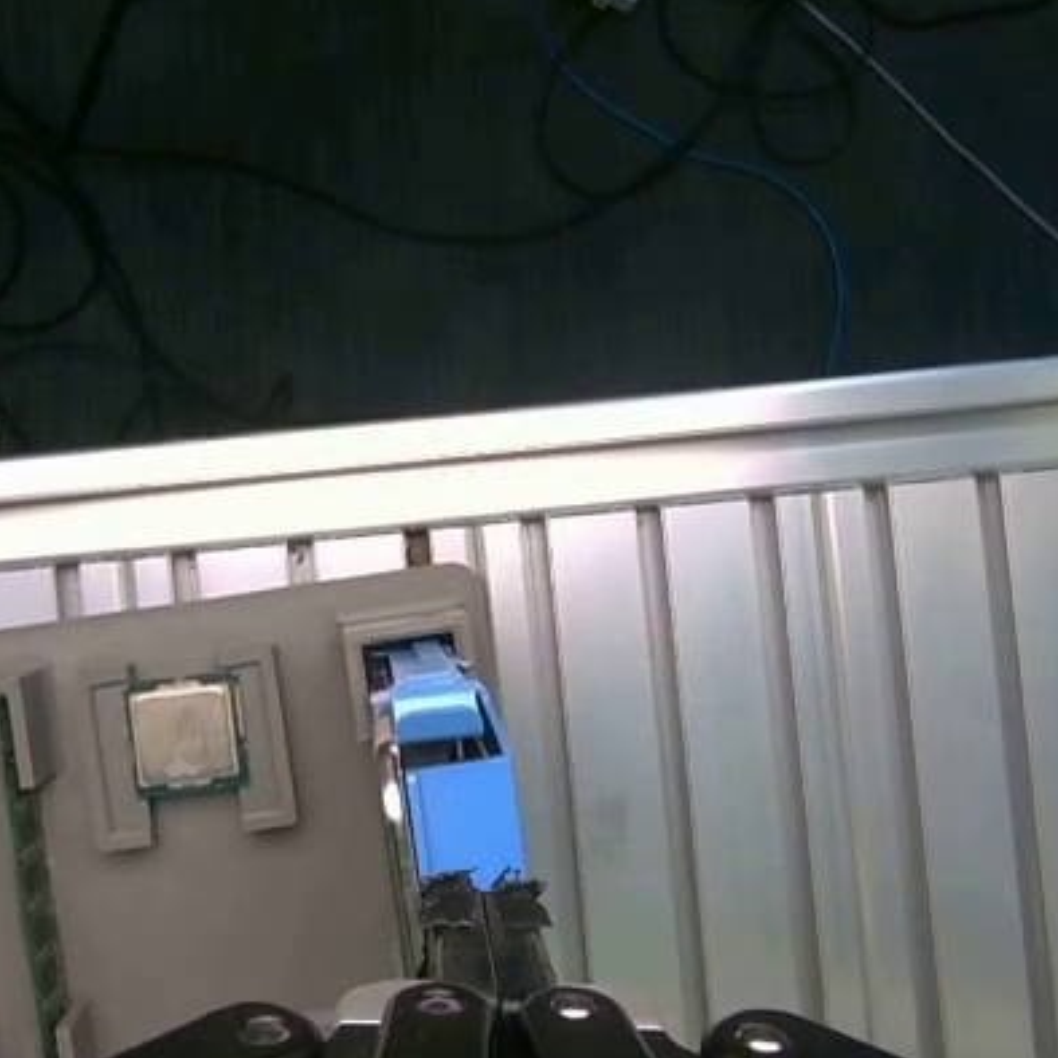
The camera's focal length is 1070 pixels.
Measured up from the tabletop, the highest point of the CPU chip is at two centimetres.
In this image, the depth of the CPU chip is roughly thirty-four centimetres.
